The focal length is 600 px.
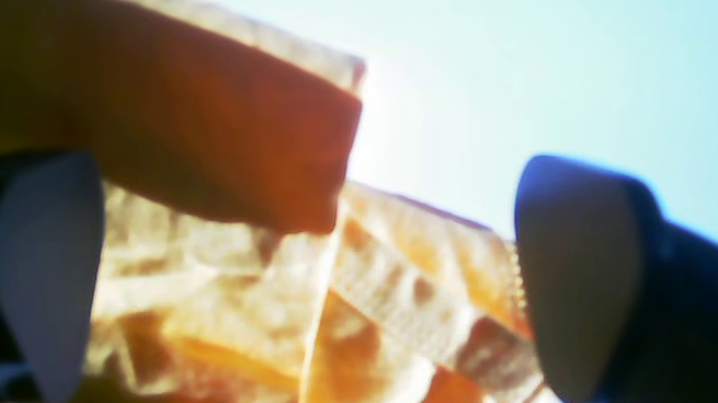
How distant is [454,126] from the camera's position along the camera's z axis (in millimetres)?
168

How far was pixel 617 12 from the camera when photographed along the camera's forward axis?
172 mm

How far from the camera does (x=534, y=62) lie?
0.557ft

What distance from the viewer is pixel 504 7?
6.61 inches

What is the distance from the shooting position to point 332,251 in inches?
4.78

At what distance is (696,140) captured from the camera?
0.579 ft

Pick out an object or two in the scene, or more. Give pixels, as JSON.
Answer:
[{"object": "T-shirt", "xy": [215, 314]}]

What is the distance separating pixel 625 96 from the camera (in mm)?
173

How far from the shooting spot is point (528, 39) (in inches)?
6.66
